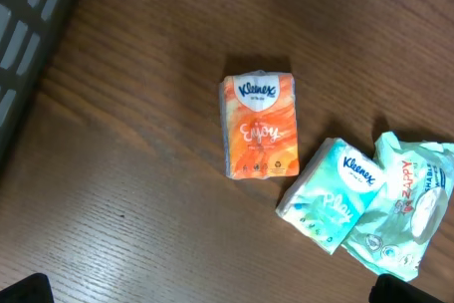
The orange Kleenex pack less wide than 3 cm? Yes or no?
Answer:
No
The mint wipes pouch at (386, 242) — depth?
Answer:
It's 24.8 cm away.
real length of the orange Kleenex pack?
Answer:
Approximately 7.5 cm.
